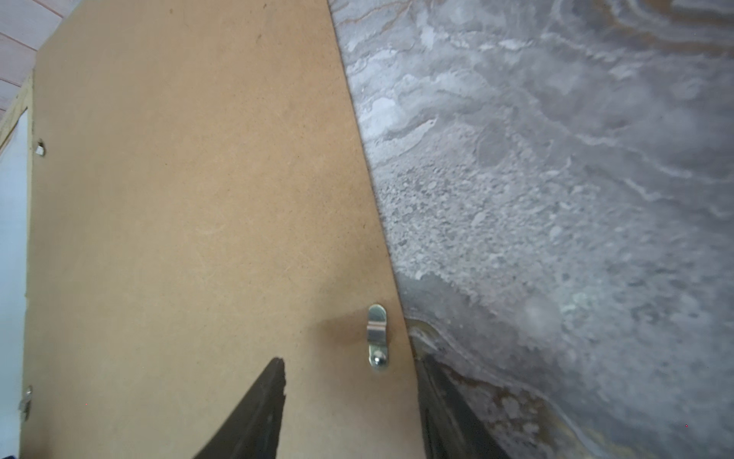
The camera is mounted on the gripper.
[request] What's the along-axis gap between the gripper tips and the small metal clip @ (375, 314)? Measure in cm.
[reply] 1.6 cm
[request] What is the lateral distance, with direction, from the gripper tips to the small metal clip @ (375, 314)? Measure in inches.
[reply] 0.5 in right
